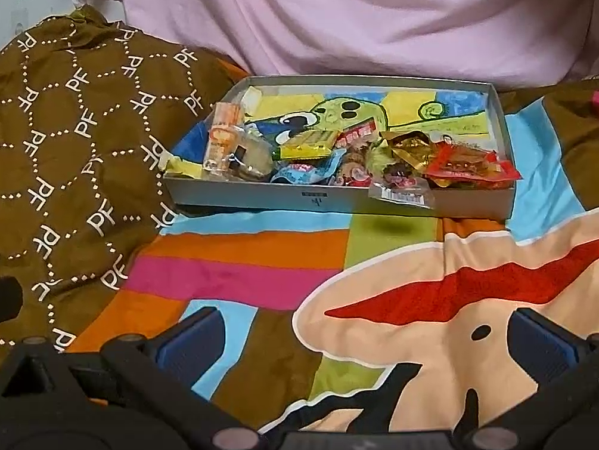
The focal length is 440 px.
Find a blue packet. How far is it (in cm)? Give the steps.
Location: (301, 173)
Opposite edges: (271, 181), (339, 162)
Span in the image = sqrt((339 - 271)**2 + (181 - 162)**2) = 71 px
True span ~ 7.1 cm
Depth = focal length * true span / span in the image = 440 * 7.1 / 71 = 44.0 cm
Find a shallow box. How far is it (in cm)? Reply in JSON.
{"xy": [437, 106], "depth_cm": 56.2}
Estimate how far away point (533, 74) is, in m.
0.575
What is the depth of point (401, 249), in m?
0.380
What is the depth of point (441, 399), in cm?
25.9
